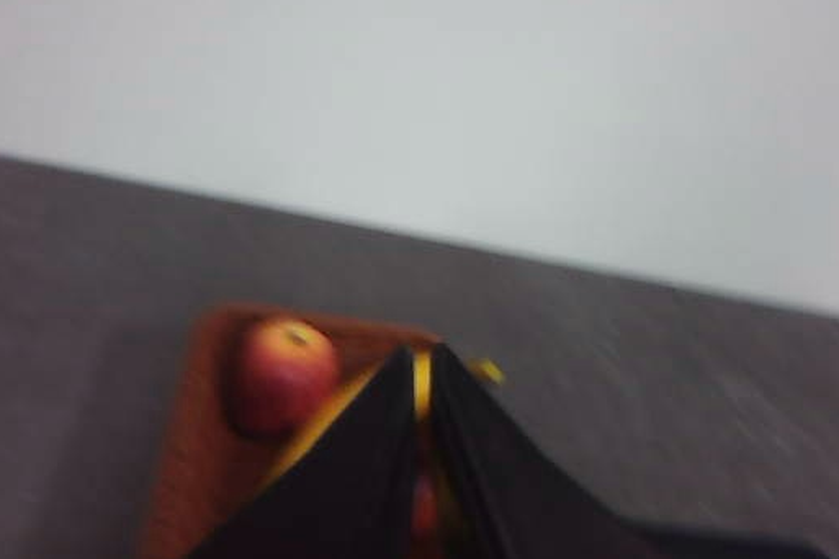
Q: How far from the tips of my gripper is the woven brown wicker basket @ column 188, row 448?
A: The woven brown wicker basket @ column 188, row 448 is 34.8 centimeters away.
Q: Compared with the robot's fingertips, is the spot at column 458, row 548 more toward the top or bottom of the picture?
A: The spot at column 458, row 548 is closer to the bottom edge than the robot's fingertips.
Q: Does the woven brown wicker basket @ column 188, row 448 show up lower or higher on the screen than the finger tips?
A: The woven brown wicker basket @ column 188, row 448 is lower in the picture.
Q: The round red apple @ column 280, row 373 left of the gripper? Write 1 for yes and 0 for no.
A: 1
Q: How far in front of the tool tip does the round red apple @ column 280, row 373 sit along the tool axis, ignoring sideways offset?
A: Close to 29.8 centimeters.
